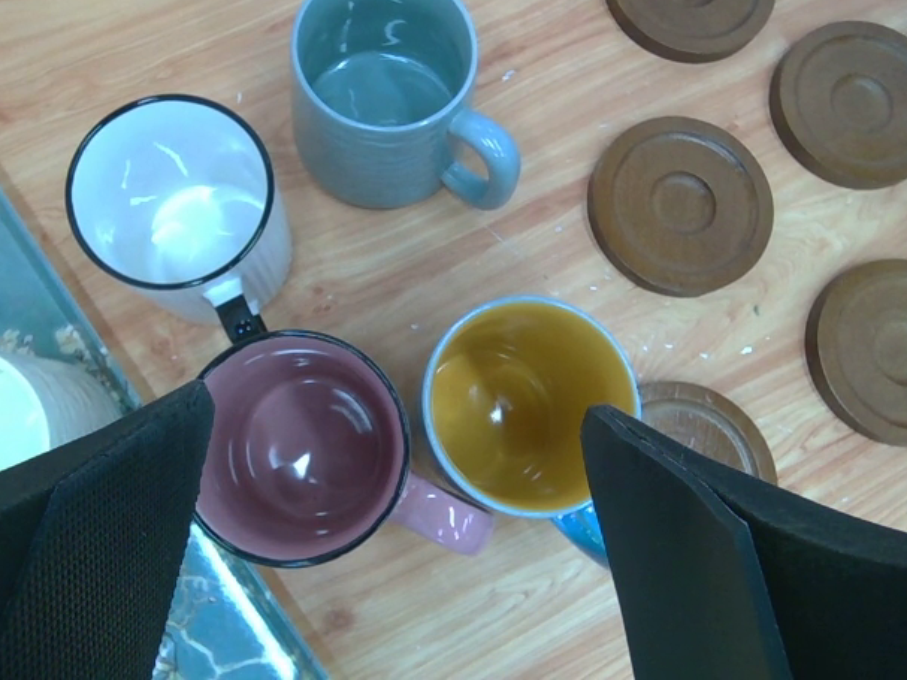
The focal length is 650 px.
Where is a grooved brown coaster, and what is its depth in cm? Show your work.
Pixel: (901, 337)
Edges: (904, 260), (904, 444)
Span in pixels = 444 - 260 = 184 px
Physical span ~ 10.8 cm
Depth = focal length * physical span / span in pixels = 650 * 10.8 / 184 = 38.2 cm
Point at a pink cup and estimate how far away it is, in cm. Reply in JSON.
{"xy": [308, 478], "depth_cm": 34.2}
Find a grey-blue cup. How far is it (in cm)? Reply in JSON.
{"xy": [383, 48], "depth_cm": 37.8}
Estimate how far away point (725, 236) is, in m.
0.378
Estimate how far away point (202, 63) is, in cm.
39.1
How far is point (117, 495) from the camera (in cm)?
10.1
